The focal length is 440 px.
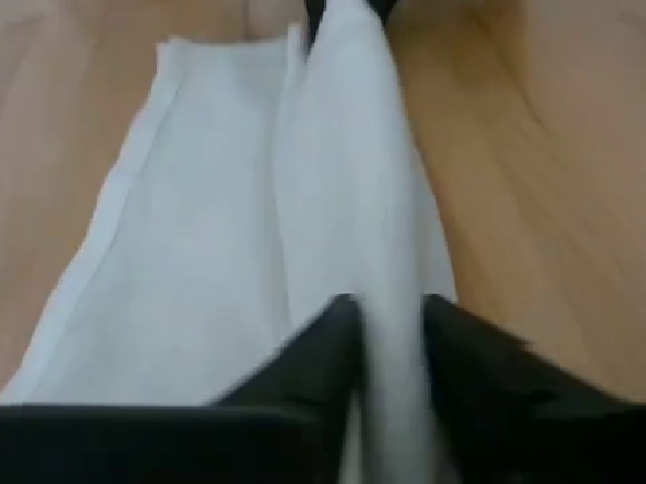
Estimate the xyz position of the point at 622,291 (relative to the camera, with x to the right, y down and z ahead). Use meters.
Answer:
(0.100, 0.016, 0.139)

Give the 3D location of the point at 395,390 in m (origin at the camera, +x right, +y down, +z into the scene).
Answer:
(0.016, 0.033, 0.097)

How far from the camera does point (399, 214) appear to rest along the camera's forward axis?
0.413ft

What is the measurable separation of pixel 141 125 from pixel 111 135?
0.018 meters

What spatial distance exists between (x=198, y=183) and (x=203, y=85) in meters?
0.075

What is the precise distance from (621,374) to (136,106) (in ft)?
0.836

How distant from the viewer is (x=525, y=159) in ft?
0.586

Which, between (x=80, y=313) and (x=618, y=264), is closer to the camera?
(x=618, y=264)

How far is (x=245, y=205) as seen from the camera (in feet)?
0.608

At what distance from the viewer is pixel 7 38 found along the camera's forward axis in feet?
1.049

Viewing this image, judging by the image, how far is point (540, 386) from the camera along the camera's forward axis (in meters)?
0.060

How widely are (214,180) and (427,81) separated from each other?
0.381ft

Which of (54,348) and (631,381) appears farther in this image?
(54,348)

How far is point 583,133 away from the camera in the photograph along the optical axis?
181 mm

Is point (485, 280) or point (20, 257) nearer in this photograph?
point (485, 280)

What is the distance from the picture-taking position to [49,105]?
0.262 m

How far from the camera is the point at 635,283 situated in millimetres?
140

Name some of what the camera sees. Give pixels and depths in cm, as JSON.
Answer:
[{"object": "towel", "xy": [183, 256], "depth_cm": 17.7}]
